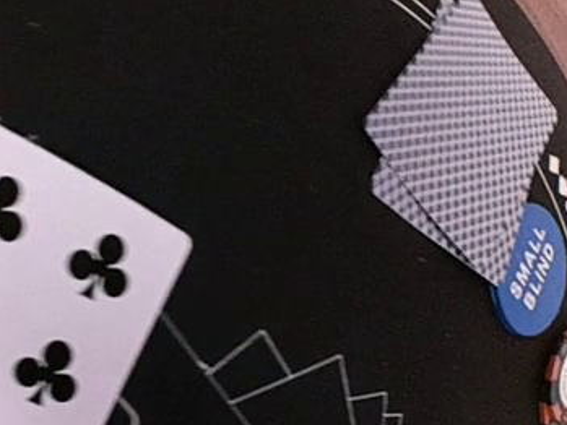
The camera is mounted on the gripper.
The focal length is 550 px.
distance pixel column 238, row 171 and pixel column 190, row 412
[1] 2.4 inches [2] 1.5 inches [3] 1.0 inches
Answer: [1]
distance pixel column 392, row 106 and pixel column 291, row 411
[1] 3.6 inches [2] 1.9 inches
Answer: [1]
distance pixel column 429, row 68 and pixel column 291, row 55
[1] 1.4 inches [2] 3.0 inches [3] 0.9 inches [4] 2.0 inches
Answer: [4]
